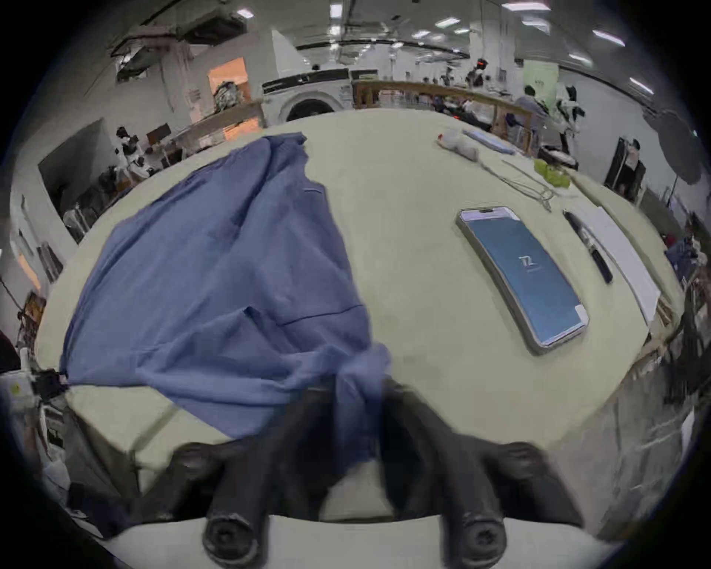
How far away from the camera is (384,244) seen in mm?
181

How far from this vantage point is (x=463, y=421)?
94mm

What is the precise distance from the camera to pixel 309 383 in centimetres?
8.9

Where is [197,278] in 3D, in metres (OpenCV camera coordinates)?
(-0.159, -0.007, 0.173)

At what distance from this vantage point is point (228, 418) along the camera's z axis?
8.1 centimetres

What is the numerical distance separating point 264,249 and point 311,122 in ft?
2.469

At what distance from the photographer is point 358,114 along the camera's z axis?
0.683 m

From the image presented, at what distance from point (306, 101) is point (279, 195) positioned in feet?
4.641

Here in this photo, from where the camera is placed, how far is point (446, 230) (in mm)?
187

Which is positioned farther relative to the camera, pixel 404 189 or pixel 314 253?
pixel 404 189

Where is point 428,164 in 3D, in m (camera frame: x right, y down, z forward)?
(0.118, -0.193, 0.290)

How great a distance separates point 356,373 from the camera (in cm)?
8.9

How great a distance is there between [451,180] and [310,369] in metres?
0.290

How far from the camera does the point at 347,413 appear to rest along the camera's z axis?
0.078 meters

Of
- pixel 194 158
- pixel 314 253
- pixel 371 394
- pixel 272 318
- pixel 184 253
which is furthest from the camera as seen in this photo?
pixel 194 158

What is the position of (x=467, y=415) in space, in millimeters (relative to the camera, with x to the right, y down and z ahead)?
(65, 76, 95)

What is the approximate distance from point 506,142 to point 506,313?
25.66 inches

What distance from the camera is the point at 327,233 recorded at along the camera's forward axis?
0.190 metres

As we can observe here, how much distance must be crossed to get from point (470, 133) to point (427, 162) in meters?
0.371

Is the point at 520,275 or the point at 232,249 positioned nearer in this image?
the point at 520,275

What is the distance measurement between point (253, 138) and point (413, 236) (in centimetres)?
78.1

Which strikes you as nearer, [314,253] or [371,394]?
[371,394]

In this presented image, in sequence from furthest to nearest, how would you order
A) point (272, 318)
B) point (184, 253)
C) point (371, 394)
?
1. point (184, 253)
2. point (272, 318)
3. point (371, 394)
